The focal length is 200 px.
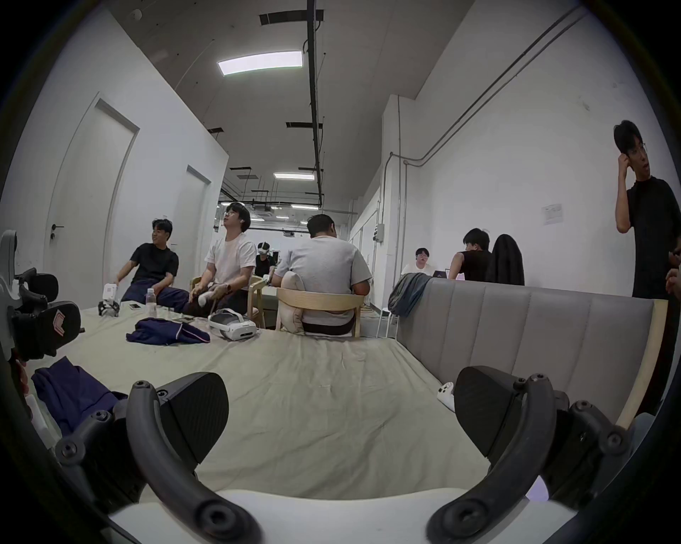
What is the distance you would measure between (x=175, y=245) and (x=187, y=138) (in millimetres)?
1772

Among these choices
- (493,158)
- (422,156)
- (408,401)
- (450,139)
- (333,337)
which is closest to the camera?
(408,401)

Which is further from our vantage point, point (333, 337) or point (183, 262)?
point (183, 262)

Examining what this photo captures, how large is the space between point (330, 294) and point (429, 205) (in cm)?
321.6

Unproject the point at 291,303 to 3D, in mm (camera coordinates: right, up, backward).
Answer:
(-272, -174, -1097)

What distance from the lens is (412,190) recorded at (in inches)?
149.53

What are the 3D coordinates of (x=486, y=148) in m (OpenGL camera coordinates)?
(1.807, 1.540, -1.740)

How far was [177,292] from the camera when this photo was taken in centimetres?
139.2

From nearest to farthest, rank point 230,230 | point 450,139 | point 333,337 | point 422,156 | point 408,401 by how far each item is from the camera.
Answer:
point 408,401 → point 333,337 → point 230,230 → point 450,139 → point 422,156

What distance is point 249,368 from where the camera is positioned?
615mm

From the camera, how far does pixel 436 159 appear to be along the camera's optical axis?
3.072 metres

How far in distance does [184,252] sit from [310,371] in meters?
3.497

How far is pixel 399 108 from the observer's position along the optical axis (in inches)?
148.23

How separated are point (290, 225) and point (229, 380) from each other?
7.111 meters

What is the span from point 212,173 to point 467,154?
4446 millimetres

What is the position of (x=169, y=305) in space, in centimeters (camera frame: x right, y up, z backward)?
(-148.2, -28.4, -131.6)

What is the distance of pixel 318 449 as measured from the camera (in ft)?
1.026

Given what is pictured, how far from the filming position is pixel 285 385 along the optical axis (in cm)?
55.0

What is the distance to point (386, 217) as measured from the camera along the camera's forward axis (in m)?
4.121

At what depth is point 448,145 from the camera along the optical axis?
2.631 meters

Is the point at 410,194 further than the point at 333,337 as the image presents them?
Yes

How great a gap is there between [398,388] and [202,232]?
160.73 inches
